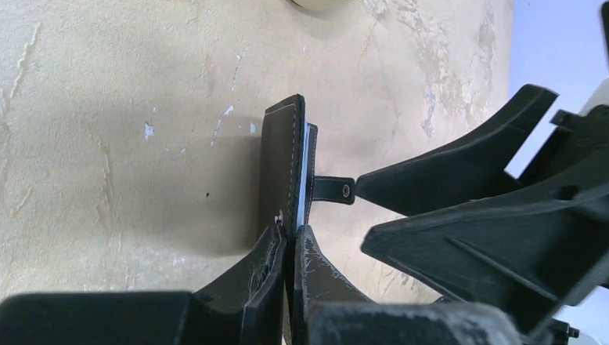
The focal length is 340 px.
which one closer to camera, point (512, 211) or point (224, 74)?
Point (512, 211)
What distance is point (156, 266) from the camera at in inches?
7.7 in
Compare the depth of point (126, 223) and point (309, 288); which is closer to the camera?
Point (309, 288)
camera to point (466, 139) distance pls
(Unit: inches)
7.8 in
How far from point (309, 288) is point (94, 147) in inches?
5.8 in
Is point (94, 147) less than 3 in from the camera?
No
